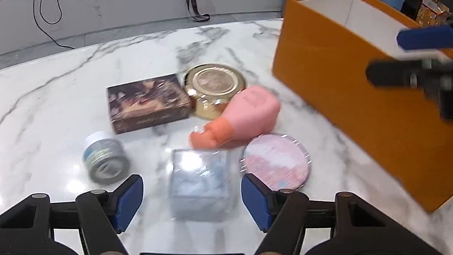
In a top-bottom mirrored copy of this photo, which side shows the dark patterned box at pixel (x=149, y=103), left or right?
left
A vertical line starts at the photo's centre and slides sideways. To cross the open orange box at pixel (x=372, y=105) before reaching a side edge, which way should it slide, left or right?
right
